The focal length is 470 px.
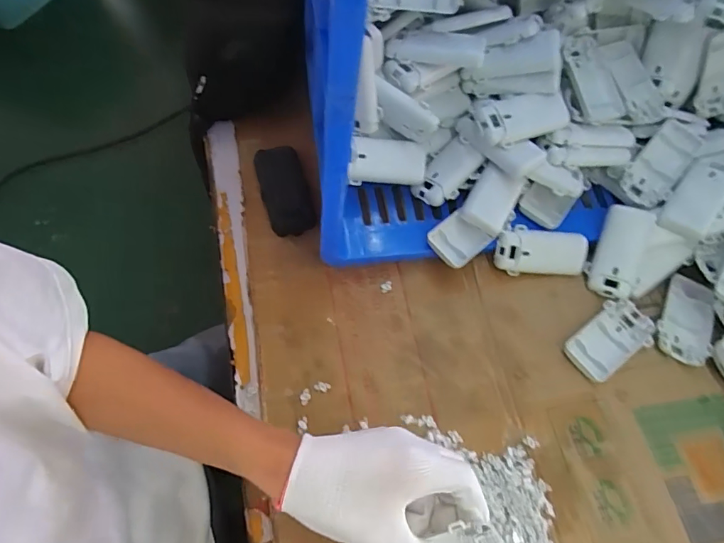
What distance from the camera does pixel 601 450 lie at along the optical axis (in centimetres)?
44.7

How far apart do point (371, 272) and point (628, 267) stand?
26.2 cm

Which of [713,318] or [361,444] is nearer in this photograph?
[361,444]

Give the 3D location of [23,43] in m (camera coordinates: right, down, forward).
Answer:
(-1.159, -0.778, 1.522)

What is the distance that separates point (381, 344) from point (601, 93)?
0.35 m

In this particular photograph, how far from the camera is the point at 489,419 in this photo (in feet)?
1.49

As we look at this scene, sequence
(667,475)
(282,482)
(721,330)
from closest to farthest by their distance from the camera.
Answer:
(282,482) < (667,475) < (721,330)

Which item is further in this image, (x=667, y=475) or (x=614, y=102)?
(x=614, y=102)

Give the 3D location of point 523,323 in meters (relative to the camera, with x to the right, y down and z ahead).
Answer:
(0.162, 0.052, 0.489)

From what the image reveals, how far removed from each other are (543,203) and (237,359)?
1.165 feet

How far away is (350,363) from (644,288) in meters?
0.31

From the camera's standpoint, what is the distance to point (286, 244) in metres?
0.52

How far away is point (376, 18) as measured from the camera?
417 mm

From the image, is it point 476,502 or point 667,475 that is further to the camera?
point 667,475

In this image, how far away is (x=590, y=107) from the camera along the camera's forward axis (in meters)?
0.50

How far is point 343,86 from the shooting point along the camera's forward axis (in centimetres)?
27.7

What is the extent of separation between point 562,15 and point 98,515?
638mm

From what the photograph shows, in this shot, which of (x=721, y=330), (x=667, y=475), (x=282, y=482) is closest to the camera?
(x=282, y=482)

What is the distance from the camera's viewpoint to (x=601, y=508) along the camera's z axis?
0.43m

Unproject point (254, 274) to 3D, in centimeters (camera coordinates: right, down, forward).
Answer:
(-11.5, 0.3, 49.6)

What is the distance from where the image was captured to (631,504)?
43.1 cm

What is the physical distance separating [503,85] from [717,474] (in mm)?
409

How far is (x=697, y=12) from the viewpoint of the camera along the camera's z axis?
457 millimetres
